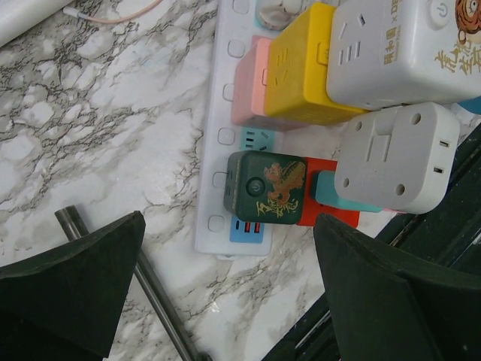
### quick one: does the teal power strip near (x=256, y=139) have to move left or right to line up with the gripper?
left

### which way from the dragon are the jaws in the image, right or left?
left

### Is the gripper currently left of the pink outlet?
yep

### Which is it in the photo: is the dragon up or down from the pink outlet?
down

